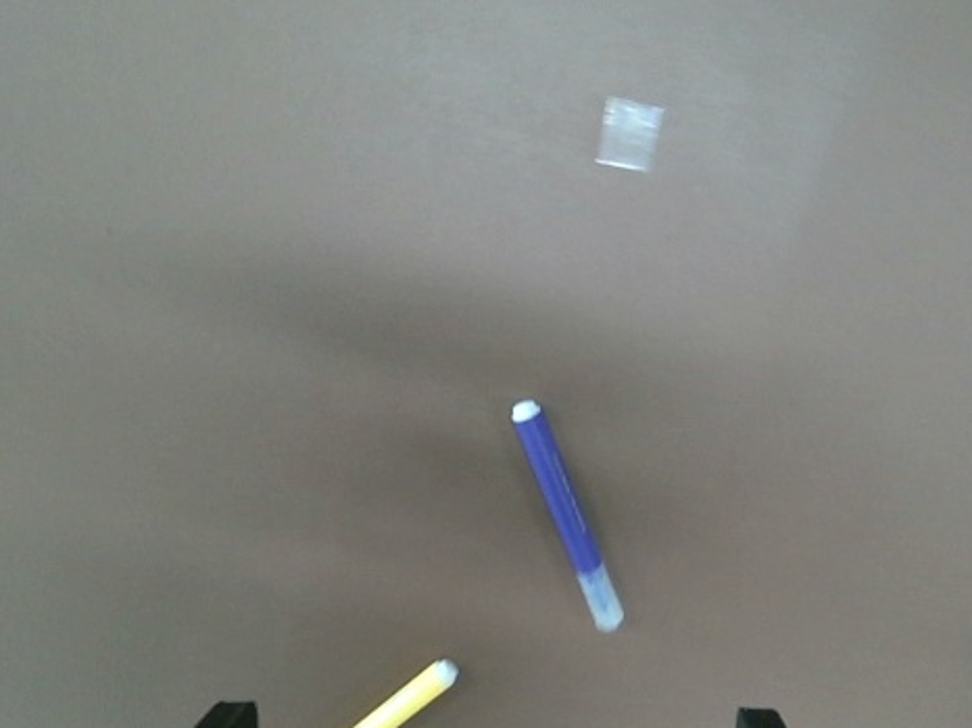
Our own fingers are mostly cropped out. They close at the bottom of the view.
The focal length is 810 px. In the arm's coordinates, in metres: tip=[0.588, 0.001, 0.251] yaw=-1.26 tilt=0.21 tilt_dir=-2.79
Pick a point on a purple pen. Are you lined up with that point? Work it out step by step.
Purple pen: pixel (528, 416)
Spot straight below the gripper: (525, 391)
Offset right in the picture: about 0.002 m
Offset up in the picture: about -0.011 m
Picture right, in the arm's axes = (cos(yaw), sin(yaw)) = (cos(-1.26), sin(-1.26)) = (0.306, -0.952)
Picture up, in the arm's axes = (-sin(yaw), cos(yaw)) = (0.952, 0.306)
Move = offset right * picture right + offset up * picture up = 0.002 * (0.306, -0.952) + (-0.011) * (0.952, 0.306) = (-0.010, -0.005) m
Target = tip + move = (0.588, 0.001) + (-0.010, -0.005) = (0.578, -0.004) m
Distance to move = sqrt((-0.010)^2 + (-0.005)^2) = 0.011 m
Lined up (within 0.02 m)? 0.011 < 0.02, so yes
